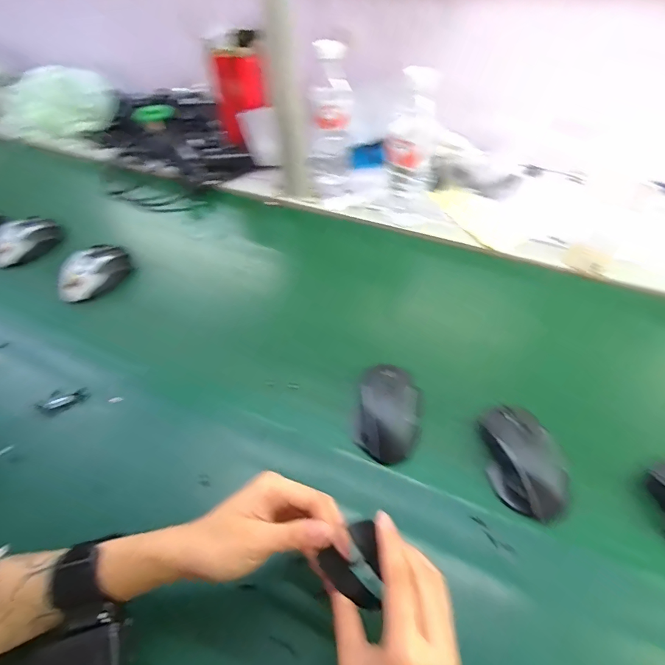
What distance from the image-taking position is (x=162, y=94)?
99.6cm

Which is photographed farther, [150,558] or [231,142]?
[231,142]

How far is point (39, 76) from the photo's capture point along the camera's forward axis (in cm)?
100.7

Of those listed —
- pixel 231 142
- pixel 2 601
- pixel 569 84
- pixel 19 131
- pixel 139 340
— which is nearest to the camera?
pixel 2 601

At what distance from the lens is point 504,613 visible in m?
0.359

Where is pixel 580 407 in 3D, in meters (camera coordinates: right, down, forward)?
(0.472, 0.143, 0.791)

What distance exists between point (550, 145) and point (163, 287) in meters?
0.788

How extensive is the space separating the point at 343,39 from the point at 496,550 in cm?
73.3

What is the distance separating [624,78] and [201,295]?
83.6 cm

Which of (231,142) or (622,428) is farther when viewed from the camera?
(231,142)

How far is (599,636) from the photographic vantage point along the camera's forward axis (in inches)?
13.45

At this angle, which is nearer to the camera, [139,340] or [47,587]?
[47,587]

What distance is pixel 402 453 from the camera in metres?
0.449

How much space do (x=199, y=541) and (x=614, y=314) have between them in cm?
79.2

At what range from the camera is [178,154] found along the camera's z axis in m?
0.806

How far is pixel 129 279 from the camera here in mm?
649

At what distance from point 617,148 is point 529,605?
81.5 centimetres

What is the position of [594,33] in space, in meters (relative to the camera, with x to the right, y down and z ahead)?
(0.451, -0.516, 0.716)

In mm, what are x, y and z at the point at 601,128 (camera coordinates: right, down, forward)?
(511, -386, 787)

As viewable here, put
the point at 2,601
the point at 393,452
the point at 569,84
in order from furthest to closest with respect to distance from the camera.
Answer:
the point at 569,84, the point at 393,452, the point at 2,601

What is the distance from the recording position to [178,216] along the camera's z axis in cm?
78.5

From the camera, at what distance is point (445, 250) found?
0.878m

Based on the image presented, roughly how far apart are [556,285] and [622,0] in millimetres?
471
